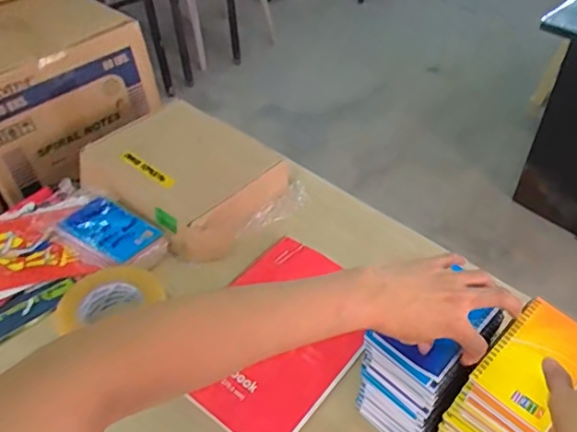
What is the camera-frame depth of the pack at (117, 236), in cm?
79.2
